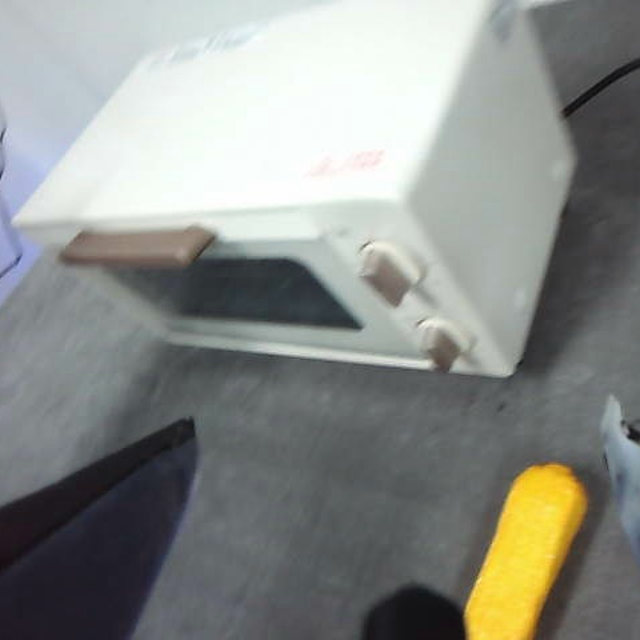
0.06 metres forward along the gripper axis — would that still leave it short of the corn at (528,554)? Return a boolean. true
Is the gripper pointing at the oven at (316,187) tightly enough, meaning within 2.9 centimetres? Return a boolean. false
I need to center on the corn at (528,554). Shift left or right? right
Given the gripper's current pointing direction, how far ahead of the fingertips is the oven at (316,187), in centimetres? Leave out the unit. 20.7
